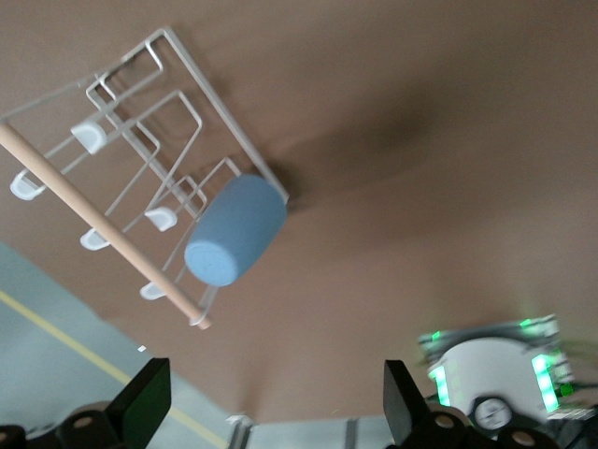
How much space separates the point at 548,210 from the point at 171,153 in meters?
0.438

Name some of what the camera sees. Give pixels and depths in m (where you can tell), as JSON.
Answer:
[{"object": "white wire rack", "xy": [141, 123]}, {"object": "wooden dowel", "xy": [93, 219], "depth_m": 0.290}, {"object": "light-blue cup", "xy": [234, 229], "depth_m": 0.322}]

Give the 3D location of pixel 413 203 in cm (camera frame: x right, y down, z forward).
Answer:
(13.0, -2.9, 42.1)

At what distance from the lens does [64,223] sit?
0.561 metres

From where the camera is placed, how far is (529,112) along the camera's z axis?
335mm

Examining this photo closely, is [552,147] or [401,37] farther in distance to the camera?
[552,147]

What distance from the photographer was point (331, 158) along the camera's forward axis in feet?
1.324

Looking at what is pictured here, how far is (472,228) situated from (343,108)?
211 mm

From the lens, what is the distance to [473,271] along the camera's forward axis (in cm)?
47.0

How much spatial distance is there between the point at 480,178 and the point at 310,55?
21.8cm

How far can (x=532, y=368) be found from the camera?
1.703 ft

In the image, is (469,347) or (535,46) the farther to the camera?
(469,347)

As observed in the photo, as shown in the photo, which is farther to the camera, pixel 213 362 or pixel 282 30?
pixel 213 362

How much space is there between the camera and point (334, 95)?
35.9 cm

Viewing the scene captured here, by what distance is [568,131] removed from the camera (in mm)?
338

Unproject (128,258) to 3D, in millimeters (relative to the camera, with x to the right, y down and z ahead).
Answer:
(-150, 26, 313)

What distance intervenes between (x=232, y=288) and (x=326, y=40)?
0.398 metres

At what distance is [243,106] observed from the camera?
0.384 m
